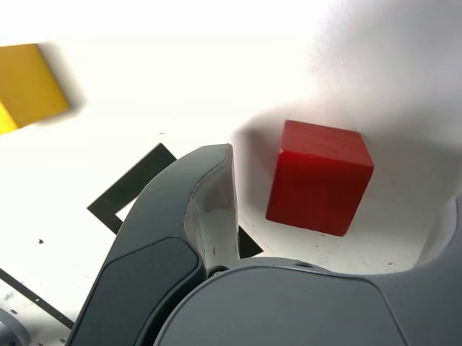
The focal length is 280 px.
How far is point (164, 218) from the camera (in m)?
0.082
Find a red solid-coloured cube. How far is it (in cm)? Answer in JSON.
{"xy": [325, 169], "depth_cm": 12.1}
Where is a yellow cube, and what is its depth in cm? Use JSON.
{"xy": [32, 97], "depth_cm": 15.7}
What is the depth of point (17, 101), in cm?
14.9
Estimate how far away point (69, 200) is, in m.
0.225
